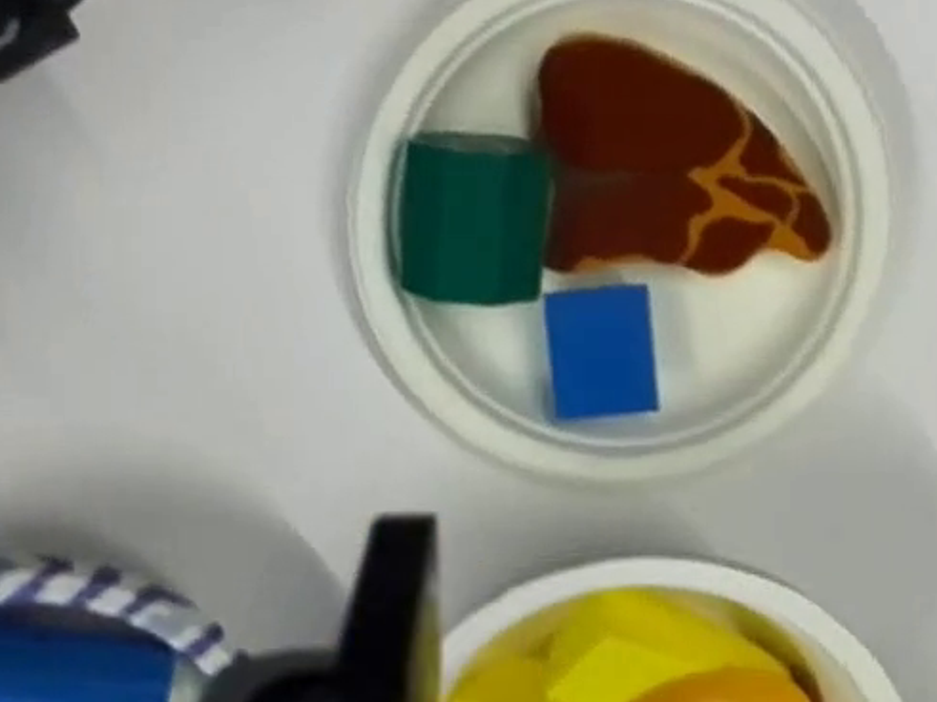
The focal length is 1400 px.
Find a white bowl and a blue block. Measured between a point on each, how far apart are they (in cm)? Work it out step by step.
White bowl: pixel (754, 325), depth ≈ 41.9 cm
Blue block: pixel (602, 344), depth ≈ 40.4 cm
Difference across the image ≈ 4.7 cm
Depth difference = 41.9 - 40.4 = 1.5 cm
Distance = √(difference across the image² + depth difference²) = √(4.7² + 1.5²) = 4.9 cm
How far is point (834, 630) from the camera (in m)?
0.386
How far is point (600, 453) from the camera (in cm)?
42.3
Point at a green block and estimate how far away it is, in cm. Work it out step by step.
Position in the image: (474, 201)
Edges: (465, 302), (479, 134)
Size in pixels = √((479 - 465)² + (302 - 134)²) = 169 px
Physical size ≈ 4.6 cm
Distance = focal length × physical size / size in pixels = 1400 × 4.6 / 169 = 38.1 cm
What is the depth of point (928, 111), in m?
0.403
